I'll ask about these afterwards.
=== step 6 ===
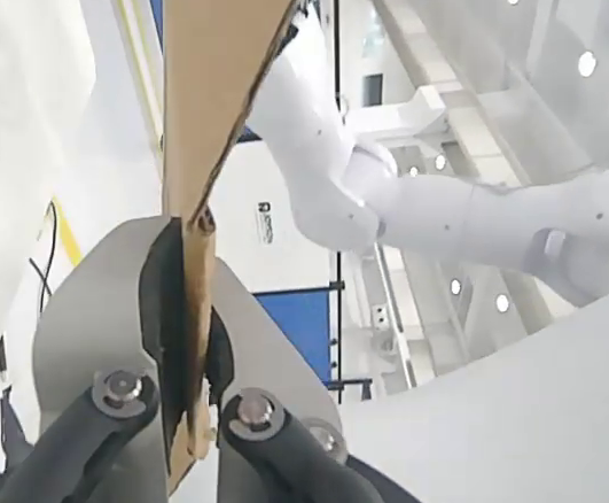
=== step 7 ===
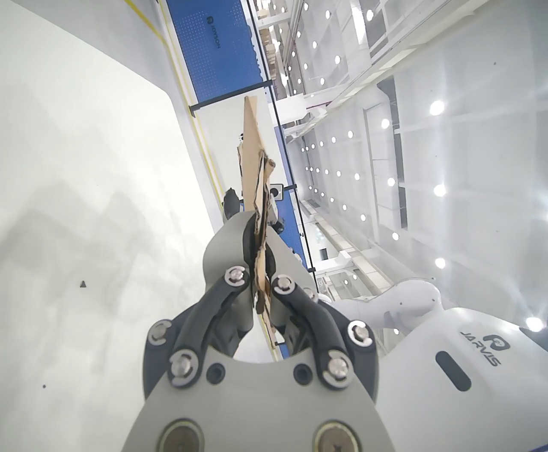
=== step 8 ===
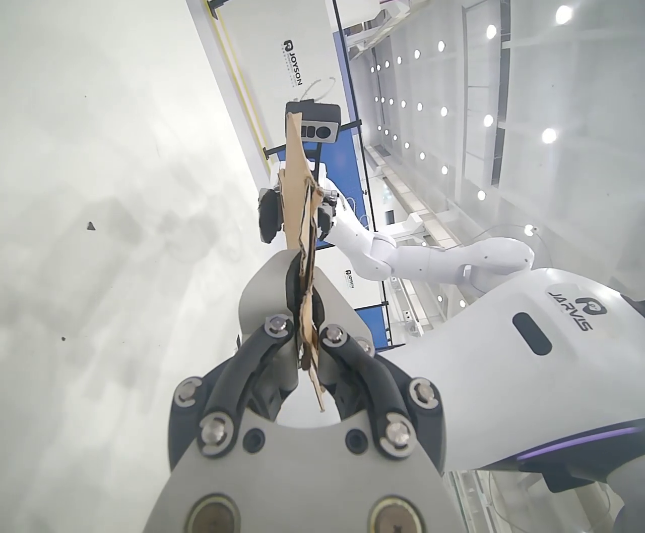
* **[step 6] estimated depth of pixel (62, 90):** 53.5 cm.
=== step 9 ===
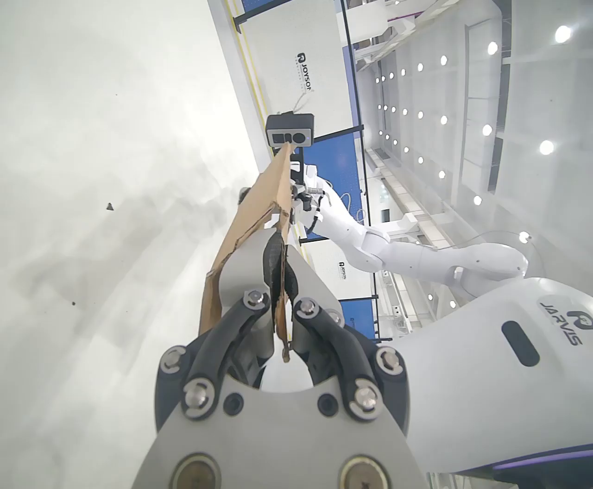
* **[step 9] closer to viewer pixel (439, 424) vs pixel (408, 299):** Pixel (439, 424).
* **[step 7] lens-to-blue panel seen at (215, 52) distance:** 254.8 cm.
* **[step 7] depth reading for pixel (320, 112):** 581.9 cm.
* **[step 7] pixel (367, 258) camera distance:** 598.8 cm.
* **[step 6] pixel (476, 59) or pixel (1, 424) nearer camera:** Pixel (1, 424).
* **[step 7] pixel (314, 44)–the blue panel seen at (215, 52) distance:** 462.8 cm.
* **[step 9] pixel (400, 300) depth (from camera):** 505.9 cm.
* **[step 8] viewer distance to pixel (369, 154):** 693.2 cm.
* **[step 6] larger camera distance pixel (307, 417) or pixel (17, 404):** Pixel (17, 404).
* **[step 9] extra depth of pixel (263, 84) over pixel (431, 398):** 225.3 cm.
